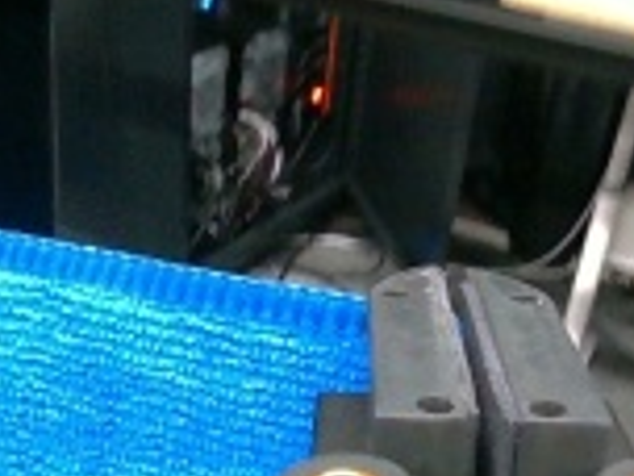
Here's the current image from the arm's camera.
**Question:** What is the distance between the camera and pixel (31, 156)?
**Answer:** approximately 146 cm

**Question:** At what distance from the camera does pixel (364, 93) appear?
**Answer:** approximately 199 cm

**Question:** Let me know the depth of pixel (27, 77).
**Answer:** approximately 139 cm

